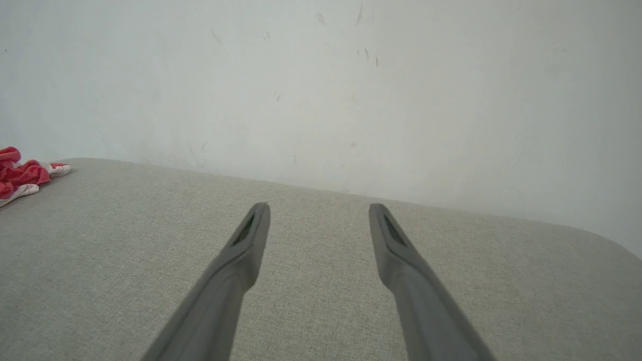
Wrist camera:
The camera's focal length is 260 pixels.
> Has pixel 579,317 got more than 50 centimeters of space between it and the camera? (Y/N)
N
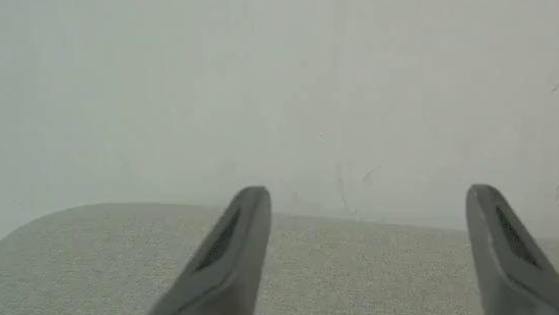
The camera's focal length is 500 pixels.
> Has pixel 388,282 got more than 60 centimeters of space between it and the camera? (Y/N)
N
